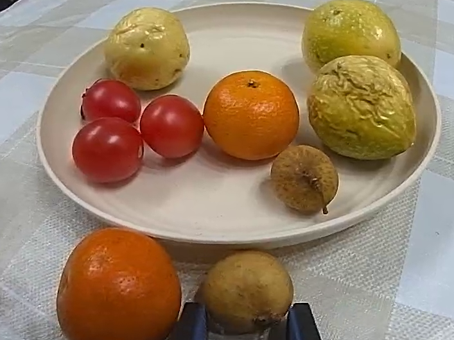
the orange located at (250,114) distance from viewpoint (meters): 0.189
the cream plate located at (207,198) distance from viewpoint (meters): 0.200
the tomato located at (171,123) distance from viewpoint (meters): 0.195
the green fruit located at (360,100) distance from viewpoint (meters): 0.178
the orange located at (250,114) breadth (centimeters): 5.0
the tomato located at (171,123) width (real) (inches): 1.4
